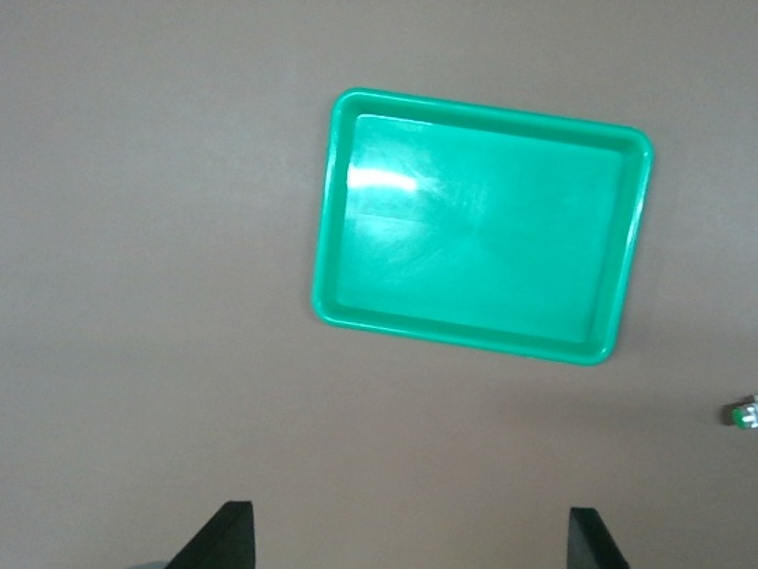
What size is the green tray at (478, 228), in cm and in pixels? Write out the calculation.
Real span: about 33.7 cm
Edges: (324, 203), (633, 250)
Span in pixels = sqrt((633 - 324)^2 + (250 - 203)^2) = 313 px
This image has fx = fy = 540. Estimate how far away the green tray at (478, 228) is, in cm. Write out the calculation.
Depth = focal length * real span / span in pixels = 540 * 33.7 / 313 = 58.1 cm
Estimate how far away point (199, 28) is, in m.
0.574
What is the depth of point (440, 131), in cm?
58.0
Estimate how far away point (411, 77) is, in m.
0.571
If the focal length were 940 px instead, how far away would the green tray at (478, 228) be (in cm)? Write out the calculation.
Depth = focal length * real span / span in pixels = 940 * 33.7 / 313 = 101.2 cm
